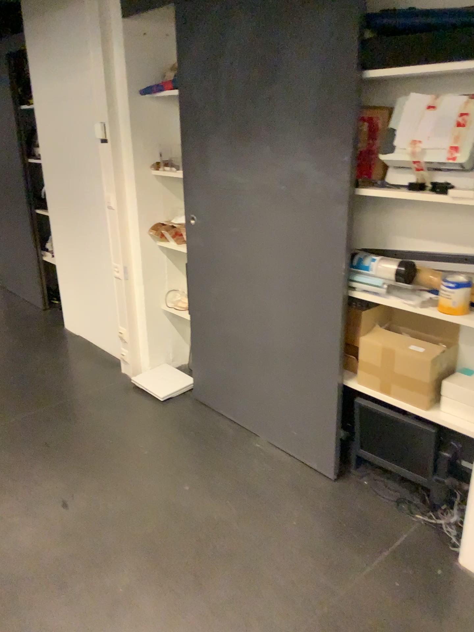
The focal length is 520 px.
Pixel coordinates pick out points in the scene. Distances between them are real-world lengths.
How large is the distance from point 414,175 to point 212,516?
1516 mm

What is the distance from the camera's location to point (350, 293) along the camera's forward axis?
2135 millimetres

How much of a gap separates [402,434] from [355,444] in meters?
0.26

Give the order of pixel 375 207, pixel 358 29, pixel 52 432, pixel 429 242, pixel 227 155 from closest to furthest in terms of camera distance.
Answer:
1. pixel 358 29
2. pixel 429 242
3. pixel 375 207
4. pixel 227 155
5. pixel 52 432

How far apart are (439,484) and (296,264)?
3.43 feet

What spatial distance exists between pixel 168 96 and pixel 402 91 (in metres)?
1.35

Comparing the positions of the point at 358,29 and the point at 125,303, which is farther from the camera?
the point at 125,303

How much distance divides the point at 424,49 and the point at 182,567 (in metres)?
1.91

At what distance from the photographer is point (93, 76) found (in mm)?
2965

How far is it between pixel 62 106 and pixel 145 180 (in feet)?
3.10

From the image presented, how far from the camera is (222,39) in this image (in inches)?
86.6

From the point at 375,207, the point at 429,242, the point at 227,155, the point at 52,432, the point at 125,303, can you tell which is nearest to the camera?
the point at 429,242

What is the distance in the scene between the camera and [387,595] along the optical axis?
69.1 inches

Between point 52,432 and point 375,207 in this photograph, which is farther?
point 52,432

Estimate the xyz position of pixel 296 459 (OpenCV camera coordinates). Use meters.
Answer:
(0.28, 0.70, 2.45)

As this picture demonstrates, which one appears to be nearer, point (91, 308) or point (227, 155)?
point (227, 155)

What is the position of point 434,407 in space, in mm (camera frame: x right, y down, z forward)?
(758, 375, 1999)

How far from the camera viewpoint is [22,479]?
2359 millimetres

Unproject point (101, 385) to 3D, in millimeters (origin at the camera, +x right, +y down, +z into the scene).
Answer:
(-828, 468, 3219)

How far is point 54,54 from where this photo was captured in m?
3.26

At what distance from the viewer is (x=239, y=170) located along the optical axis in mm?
2309

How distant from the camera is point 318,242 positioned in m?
2.07

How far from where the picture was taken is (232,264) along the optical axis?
2502 mm
